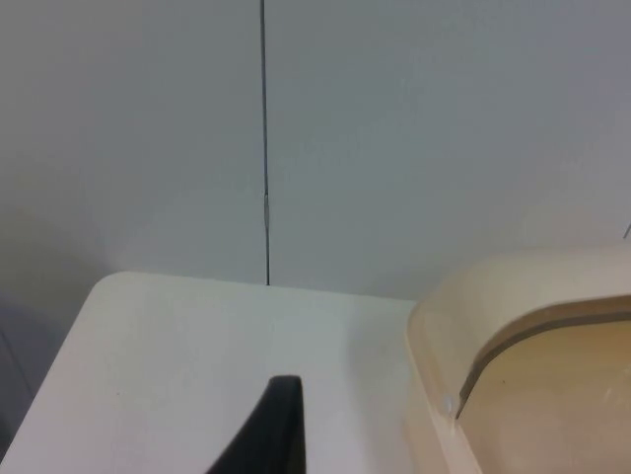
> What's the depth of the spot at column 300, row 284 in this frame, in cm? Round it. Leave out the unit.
77
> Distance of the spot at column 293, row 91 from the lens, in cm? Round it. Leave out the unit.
59
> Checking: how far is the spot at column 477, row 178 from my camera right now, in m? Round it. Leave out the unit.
0.64
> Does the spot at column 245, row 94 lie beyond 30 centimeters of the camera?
yes
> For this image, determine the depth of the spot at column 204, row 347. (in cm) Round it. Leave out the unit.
69
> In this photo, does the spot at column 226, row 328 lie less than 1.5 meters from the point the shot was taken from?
yes
